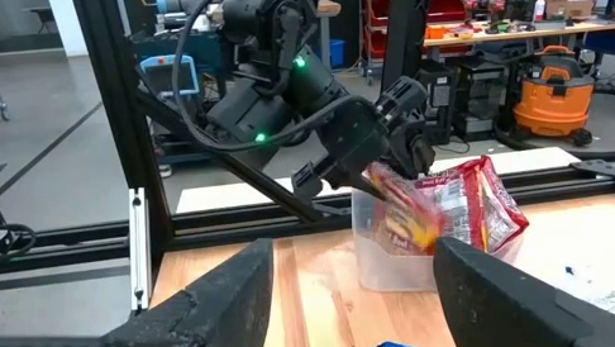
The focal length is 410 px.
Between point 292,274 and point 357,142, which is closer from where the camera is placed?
point 357,142

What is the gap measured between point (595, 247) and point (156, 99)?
597 mm

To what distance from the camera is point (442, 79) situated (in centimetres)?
277.1

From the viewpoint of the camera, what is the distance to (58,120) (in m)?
3.896

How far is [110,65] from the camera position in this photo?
1.527 ft

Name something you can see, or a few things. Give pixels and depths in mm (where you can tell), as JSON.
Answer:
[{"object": "packet", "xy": [444, 207], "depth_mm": 456}, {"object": "clear plastic container", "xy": [394, 264]}]

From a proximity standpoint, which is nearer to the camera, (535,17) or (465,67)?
(465,67)

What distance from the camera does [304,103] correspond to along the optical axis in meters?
0.418

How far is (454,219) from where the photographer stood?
0.451m

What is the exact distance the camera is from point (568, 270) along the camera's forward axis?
454 millimetres

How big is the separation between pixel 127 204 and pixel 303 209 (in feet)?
7.015

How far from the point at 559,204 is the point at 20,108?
505.4 cm

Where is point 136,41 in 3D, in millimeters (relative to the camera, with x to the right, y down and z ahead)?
(-1002, -772, 2409)

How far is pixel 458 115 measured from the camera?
2.924 metres

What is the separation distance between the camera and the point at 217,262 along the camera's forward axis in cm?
55.9

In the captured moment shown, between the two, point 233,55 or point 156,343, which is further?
point 233,55

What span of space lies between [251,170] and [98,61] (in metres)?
0.219

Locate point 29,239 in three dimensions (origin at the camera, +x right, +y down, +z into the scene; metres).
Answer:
(-0.404, 0.097, 0.592)
